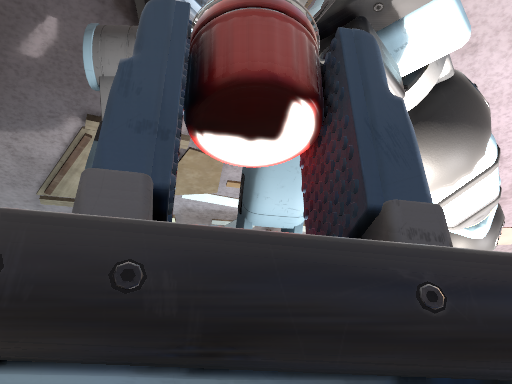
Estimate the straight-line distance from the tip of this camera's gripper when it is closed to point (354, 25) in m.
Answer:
0.083

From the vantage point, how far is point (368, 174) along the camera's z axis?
9.0 centimetres

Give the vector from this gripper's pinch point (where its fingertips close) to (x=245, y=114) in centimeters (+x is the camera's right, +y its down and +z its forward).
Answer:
(-0.1, 1.4, -1.7)

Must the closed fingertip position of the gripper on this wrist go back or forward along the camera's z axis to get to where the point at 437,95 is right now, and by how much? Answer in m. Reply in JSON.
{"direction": "forward", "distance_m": 0.128}

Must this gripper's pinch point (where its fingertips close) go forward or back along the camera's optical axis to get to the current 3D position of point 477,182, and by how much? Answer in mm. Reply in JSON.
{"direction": "forward", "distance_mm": 205}

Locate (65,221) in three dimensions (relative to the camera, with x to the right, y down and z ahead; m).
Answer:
(-0.026, 0.004, 0.065)

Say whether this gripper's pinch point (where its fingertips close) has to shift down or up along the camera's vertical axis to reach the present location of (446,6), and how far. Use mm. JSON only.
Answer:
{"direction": "up", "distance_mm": 42}

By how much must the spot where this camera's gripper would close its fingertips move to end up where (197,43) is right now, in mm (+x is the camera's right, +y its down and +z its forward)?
(-13, -5, -11)

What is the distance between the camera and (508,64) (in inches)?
62.14

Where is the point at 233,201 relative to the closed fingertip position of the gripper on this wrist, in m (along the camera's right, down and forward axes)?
(-0.104, 0.076, 2.104)

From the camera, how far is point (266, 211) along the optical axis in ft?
3.146

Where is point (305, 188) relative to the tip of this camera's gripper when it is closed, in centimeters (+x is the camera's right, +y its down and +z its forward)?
(1.4, 3.1, 0.1)

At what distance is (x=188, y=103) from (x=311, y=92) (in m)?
0.028

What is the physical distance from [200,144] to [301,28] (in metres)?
0.037

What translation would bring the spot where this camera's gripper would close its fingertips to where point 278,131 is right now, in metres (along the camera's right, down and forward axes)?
(0.007, 0.017, -0.012)

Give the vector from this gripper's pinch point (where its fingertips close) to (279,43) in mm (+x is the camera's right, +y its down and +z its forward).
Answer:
(6, -2, -20)

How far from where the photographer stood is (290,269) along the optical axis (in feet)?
0.223

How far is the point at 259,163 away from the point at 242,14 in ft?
0.121

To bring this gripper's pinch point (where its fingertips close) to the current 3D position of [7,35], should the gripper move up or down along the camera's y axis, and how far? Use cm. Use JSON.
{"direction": "up", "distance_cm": 44.6}

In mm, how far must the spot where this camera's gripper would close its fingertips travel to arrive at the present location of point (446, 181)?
182
